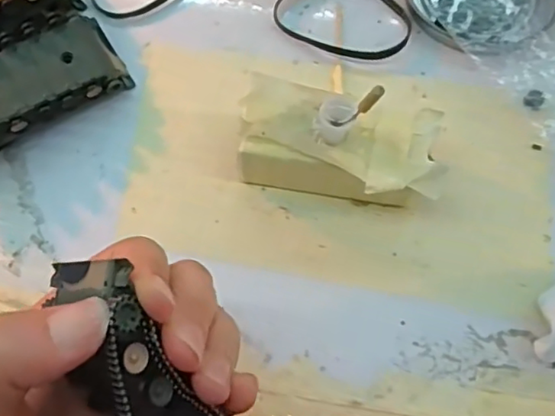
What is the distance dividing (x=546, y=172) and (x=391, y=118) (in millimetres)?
81

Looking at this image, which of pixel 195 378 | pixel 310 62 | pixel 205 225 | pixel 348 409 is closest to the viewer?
pixel 195 378

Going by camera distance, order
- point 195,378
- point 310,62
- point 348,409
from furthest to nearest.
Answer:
point 310,62, point 348,409, point 195,378

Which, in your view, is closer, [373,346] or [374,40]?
[373,346]

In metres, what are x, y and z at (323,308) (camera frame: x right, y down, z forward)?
(0.019, 0.043, 0.265)

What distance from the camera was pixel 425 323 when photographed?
0.862 feet

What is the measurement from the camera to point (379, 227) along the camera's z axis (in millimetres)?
277

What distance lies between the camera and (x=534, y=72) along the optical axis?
0.978 ft

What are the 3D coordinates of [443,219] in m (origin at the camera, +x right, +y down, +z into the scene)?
(0.074, 0.005, 0.279)

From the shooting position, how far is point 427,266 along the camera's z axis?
0.272 m

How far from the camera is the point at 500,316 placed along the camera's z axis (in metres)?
0.264

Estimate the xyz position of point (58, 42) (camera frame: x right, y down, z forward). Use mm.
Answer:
(-104, -79, 285)

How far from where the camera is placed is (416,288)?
0.880 feet

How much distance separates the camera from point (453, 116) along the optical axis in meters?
0.297

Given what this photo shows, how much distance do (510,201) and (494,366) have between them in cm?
7.5

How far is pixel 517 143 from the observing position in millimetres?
293

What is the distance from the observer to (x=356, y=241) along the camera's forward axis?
275 mm

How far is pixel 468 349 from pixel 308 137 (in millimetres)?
110

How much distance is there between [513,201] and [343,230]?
7.9 cm

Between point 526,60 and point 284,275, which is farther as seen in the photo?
point 526,60

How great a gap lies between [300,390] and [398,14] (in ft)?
0.641

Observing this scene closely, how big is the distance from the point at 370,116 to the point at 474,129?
63 mm
